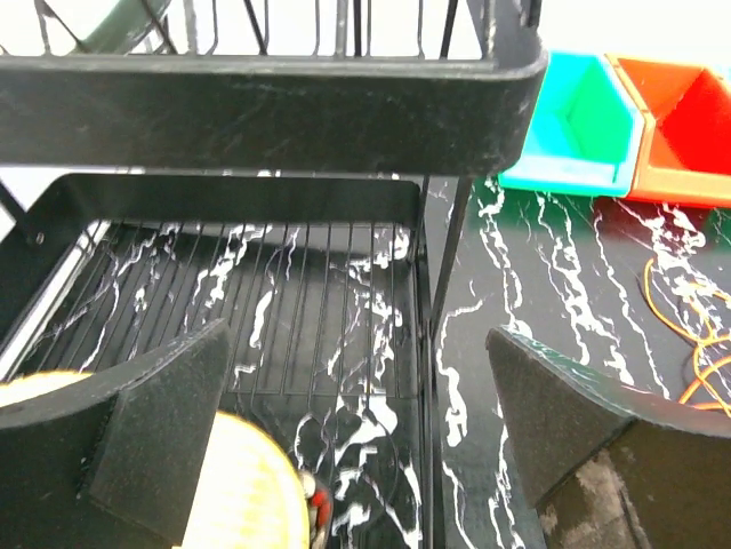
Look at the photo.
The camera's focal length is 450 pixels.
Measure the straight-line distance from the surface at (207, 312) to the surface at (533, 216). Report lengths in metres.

0.30 m.

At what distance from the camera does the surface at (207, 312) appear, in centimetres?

33 cm.

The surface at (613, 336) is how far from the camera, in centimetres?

34 cm.

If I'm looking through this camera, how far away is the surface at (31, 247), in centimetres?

31 cm.

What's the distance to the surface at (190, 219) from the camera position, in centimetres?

37 cm.

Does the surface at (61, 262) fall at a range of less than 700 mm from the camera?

Yes.

